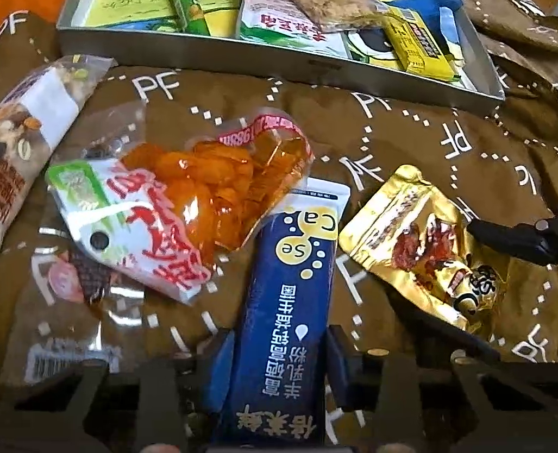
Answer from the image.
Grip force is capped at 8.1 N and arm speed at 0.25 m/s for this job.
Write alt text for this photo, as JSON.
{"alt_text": "Dark gripper fingers around a blue sachet on a brown cloth, with other snack packets and a filled tray nearby"}

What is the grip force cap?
The grip force is capped at 8.1 N.

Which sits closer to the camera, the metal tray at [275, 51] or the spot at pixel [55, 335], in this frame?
The spot at pixel [55, 335]

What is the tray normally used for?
Holding or carrying small items

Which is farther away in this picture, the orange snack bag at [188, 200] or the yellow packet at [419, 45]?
The yellow packet

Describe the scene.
Several packaged snacks and sachets lie on a brown cloth printed with white letters. A tray filled with more colourful packets sits at the top. Dark gripper fingers reach in from the bottom and the right.

